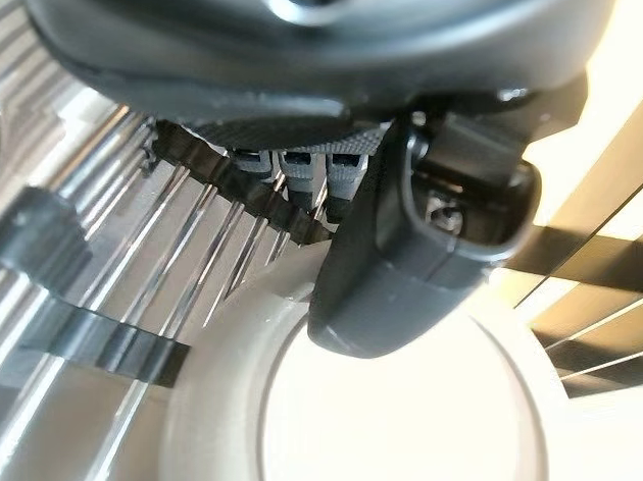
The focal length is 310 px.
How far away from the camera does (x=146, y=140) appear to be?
0.520 feet

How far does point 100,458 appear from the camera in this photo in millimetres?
131

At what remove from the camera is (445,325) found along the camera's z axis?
114mm

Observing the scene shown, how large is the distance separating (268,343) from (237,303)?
0.02 metres

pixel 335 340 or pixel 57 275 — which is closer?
pixel 335 340

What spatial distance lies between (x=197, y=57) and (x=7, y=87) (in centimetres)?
13.6

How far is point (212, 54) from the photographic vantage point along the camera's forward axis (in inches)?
1.78

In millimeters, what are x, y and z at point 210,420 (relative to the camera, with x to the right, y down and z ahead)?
(-40, 65, 112)

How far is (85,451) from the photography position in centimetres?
12.6

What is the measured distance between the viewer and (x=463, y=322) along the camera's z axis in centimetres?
11.4

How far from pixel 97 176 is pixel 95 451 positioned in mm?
118

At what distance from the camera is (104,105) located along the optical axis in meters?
0.14

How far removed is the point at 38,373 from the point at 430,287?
143 mm

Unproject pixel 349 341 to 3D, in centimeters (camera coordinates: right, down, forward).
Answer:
(0.7, 2.4, 7.3)

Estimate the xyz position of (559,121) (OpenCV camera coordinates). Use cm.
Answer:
(3.9, -1.9, 5.0)

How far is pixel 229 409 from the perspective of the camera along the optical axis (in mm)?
113

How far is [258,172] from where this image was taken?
13.6 cm

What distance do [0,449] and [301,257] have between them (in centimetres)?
12.2

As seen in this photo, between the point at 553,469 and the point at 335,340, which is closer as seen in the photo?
the point at 335,340

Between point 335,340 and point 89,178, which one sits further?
point 89,178
